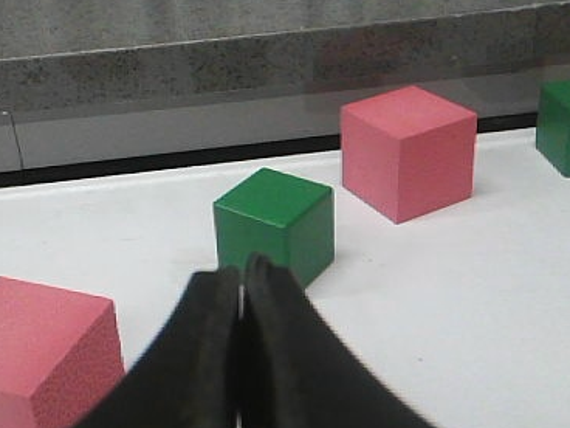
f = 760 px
**Please tell me whether pixel column 507, row 351 or pixel column 85, row 129 is farther from the camera.**
Pixel column 85, row 129 is further away.

